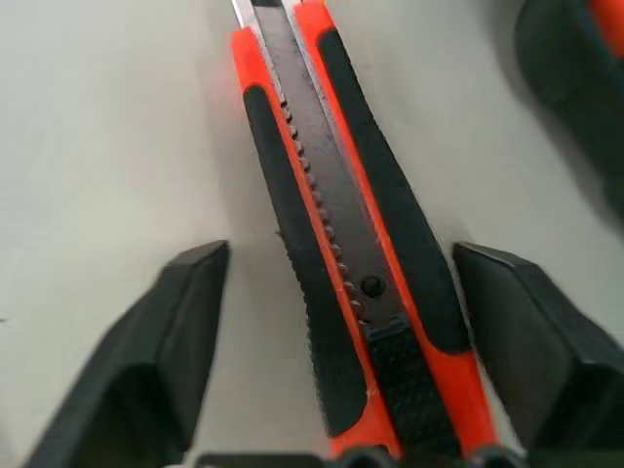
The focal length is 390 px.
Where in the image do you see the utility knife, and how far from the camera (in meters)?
(335, 244), 0.091 meters

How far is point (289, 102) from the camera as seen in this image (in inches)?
3.89

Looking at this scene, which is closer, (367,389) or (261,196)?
(367,389)

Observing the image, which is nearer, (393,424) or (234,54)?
(393,424)

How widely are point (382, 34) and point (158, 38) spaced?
0.064m

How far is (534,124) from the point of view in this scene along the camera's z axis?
0.364 ft

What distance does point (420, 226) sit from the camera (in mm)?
90

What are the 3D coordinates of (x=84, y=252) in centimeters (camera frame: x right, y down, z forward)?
(-5.7, 0.4, 9.6)

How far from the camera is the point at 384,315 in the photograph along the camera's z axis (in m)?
0.086

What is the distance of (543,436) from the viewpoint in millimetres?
66

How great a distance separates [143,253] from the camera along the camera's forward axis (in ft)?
0.318

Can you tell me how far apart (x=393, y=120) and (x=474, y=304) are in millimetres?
54

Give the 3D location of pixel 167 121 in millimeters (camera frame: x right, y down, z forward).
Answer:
(-38, -30, 102)

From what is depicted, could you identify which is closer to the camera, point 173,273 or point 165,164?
point 173,273

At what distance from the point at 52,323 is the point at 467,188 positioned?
11.2cm

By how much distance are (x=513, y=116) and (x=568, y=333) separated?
0.072 meters

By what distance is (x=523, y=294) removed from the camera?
0.234ft

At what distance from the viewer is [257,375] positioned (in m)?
0.092
